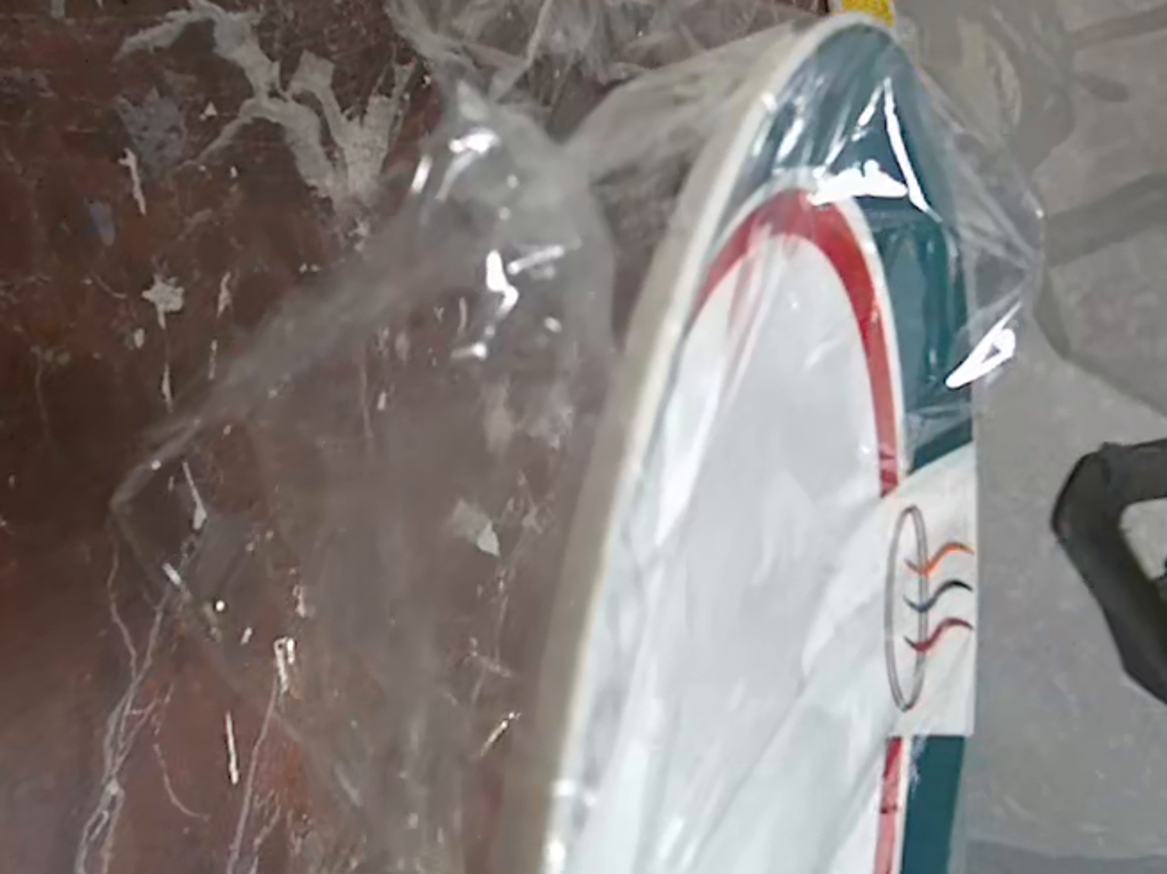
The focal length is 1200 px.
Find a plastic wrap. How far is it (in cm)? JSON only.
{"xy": [556, 524], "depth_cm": 8.2}
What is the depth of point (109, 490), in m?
0.242
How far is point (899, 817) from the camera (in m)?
0.215
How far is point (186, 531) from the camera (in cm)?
25.8
